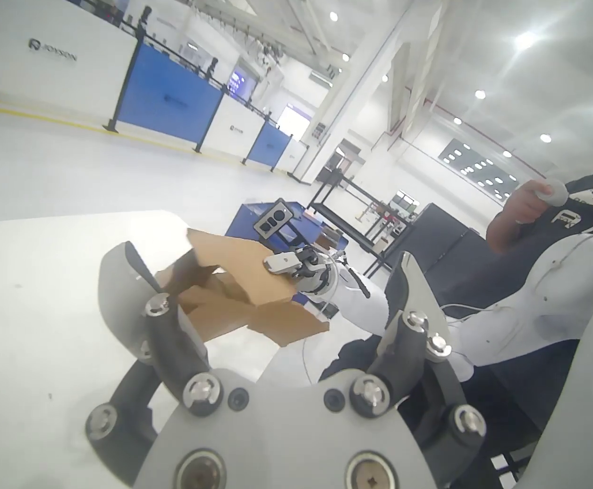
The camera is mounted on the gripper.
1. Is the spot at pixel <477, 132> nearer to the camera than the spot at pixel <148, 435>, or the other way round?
The spot at pixel <148, 435>
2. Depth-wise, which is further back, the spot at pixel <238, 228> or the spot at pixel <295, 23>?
The spot at pixel <295, 23>
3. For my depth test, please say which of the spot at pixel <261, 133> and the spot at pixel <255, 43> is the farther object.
The spot at pixel <255, 43>
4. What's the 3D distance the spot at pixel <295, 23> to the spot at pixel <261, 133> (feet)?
9.7 feet
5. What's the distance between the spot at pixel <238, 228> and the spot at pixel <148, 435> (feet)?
2.6 feet
